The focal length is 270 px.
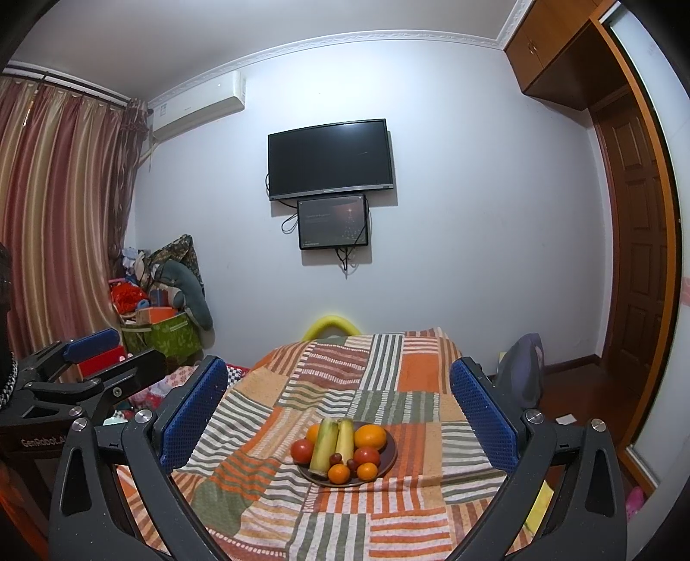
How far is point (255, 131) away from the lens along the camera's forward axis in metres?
1.524

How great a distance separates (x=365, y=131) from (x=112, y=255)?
6.663 feet

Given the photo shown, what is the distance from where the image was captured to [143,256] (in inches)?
62.18

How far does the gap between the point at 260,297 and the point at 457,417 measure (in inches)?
55.90

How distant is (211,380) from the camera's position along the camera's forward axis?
0.119 meters

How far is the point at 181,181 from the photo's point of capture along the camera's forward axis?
65.38 inches

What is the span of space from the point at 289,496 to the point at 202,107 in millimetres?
2151

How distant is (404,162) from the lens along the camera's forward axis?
142.1 centimetres

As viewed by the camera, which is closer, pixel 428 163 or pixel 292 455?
pixel 292 455

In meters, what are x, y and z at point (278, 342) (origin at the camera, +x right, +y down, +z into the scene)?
(-0.389, 0.376, 1.713)

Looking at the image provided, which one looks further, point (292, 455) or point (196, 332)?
point (196, 332)

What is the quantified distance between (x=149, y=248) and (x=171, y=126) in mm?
1020

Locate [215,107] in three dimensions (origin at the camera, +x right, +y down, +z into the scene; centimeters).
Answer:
(-87.3, -128.2, 144.8)

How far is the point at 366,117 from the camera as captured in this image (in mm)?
1408

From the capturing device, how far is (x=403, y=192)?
1452 mm

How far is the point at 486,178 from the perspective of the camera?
4.432ft

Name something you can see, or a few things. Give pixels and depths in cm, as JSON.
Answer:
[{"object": "backpack", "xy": [524, 367], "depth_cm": 120.3}, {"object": "striped patchwork cloth", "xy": [388, 370], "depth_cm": 74.6}, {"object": "dark plate", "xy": [392, 446], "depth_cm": 44.0}]

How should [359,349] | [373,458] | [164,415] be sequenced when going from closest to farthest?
1. [164,415]
2. [373,458]
3. [359,349]
